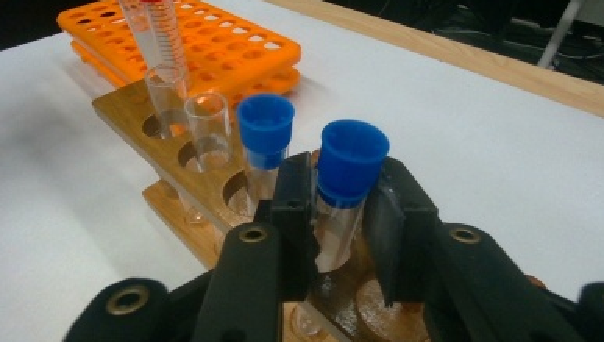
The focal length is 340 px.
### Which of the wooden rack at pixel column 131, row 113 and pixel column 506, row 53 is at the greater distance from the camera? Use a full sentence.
Looking at the wooden rack at pixel column 131, row 113 and pixel column 506, row 53, the one further back is pixel column 506, row 53.

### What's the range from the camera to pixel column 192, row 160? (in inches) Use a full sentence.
Along the camera's viewing axis, pixel column 192, row 160 is 5.7 inches out.

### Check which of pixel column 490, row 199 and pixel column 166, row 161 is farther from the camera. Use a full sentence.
Of pixel column 490, row 199 and pixel column 166, row 161, the one sitting further away is pixel column 490, row 199.

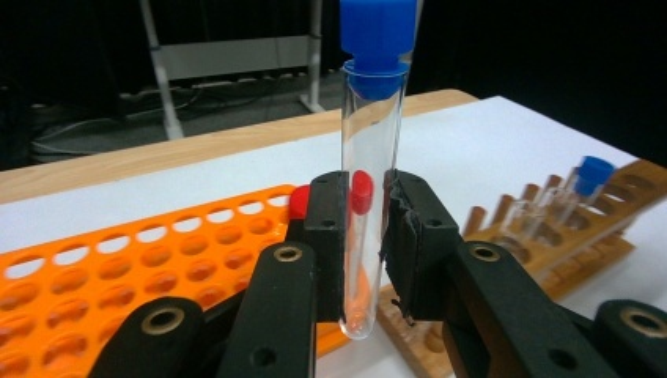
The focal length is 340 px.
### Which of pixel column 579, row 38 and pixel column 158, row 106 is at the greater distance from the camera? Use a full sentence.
Looking at pixel column 579, row 38 and pixel column 158, row 106, the one further back is pixel column 158, row 106.

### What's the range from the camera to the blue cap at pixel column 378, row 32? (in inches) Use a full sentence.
Along the camera's viewing axis, the blue cap at pixel column 378, row 32 is 2.3 inches out.

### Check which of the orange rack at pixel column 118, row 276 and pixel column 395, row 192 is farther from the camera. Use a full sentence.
Of the orange rack at pixel column 118, row 276 and pixel column 395, row 192, the one sitting further away is the orange rack at pixel column 118, row 276.

